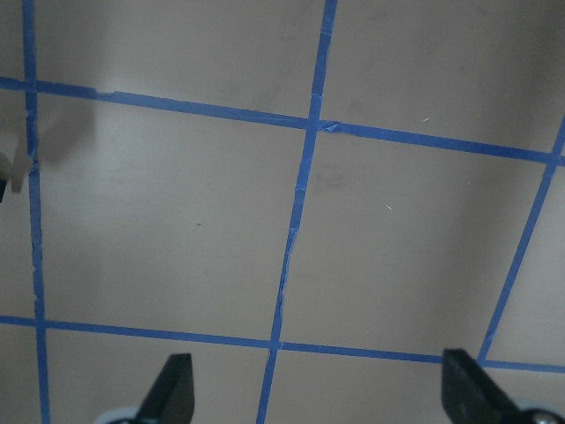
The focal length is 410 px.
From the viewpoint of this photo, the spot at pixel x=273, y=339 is 17.3 inches away.
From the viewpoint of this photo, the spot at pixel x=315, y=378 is 18.1 inches away.
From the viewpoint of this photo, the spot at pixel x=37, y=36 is 13.1 inches away.
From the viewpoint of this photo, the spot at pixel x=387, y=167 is 15.1 inches away.
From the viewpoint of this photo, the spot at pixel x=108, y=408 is 18.1 inches away.
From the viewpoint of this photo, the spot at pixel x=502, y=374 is 18.6 inches away.
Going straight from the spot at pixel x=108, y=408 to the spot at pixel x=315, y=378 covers 9.3 inches.
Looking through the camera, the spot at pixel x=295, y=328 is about 17.2 inches away.
